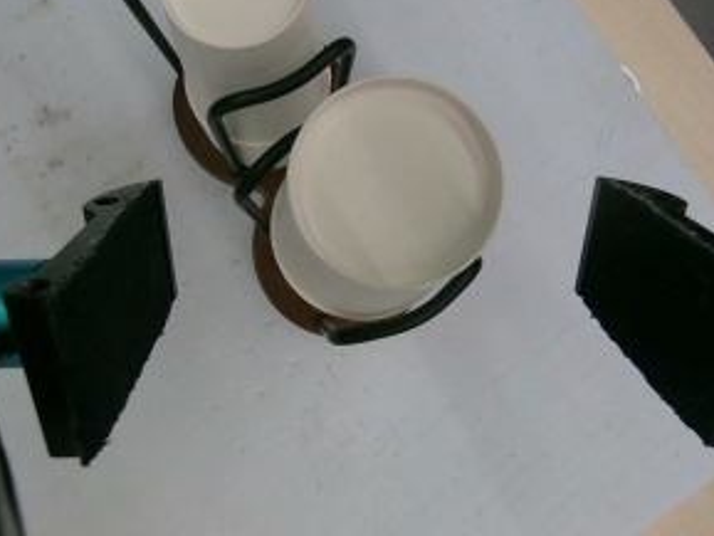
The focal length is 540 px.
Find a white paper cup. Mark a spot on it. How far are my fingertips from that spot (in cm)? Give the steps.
Where the fingertips would meet: at (375, 270), depth ≈ 11.2 cm
White paper cup: at (386, 208), depth ≈ 15.9 cm
Ahead = object depth - fingertip depth = 15.9 - 11.2 = 4.7 cm
Right of the fingertips ≈ 0.7 cm
Down from the fingertips ≈ -1.5 cm
Distance = √(ahead² + right² + down²) = √(4.7² + 0.7² + (-1.5)²) = 5.0 cm
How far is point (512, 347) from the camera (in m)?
0.328
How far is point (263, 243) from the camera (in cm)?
31.9
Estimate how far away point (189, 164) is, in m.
0.333
